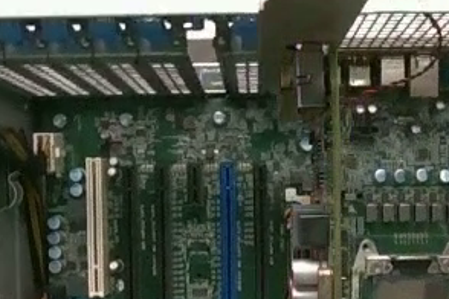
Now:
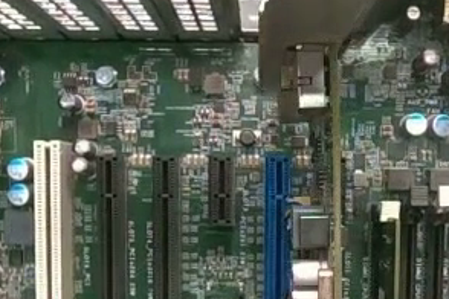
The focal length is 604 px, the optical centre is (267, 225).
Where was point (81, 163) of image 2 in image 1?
[113, 171]
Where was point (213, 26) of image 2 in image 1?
[188, 92]
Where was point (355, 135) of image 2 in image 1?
[273, 151]
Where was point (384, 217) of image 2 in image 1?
[288, 199]
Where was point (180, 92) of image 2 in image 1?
[170, 128]
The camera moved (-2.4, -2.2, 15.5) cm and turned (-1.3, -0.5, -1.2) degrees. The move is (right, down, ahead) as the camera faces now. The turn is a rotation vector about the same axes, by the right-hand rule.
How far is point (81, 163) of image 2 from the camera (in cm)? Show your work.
In image 1: (113, 171)
Lens distortion: small
With the camera's turn undone = (113, 171) rotated by (1.3, 0.5, 1.2) degrees = (120, 154)
Disparity in x = 120 - 81 = 39 px
Pixels from centre = 120 - 267 = -147 px
Depth = (focal length * move right - pixels from centre * move ahead) / disparity = (604 * (-2.4) - (-147) * 15.5) / 39 = (-1449.6 - (-2278.5)) / 39 = 828.9 / 39 = 21.3 cm
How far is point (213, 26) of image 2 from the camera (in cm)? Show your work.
In image 1: (188, 92)
Lens distortion: small
With the camera's turn undone = (188, 92) rotated by (1.3, 0.5, 1.2) degrees = (196, 76)
Disparity in y = 76 - 26 = 50 px
Pixels from centre = 76 - 225 = -149 px
Depth = (focal length * move down - pixels from centre * move ahead) / disparity = (604 * (-2.2) - (-149) * 15.5) / 50 = (-1328.8 - (-2309.5)) / 50 = 980.7 / 50 = 19.6 cm
